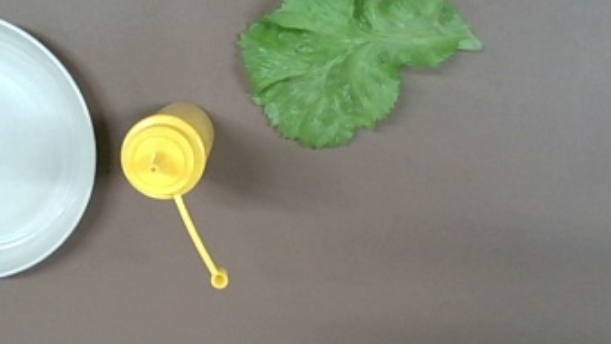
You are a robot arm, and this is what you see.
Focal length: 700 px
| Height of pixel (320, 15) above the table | 15 millimetres |
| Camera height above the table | 530 millimetres |
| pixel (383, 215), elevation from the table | 0 millimetres |
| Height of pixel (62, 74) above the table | 25 millimetres |
